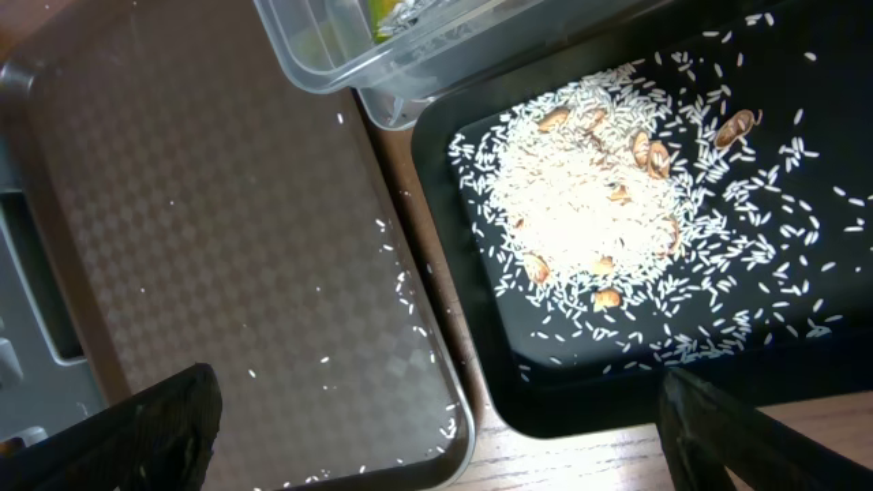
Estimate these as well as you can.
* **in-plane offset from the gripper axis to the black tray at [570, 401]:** 8.0 cm right; 12.0 cm down
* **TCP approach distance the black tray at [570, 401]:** 12.5 cm
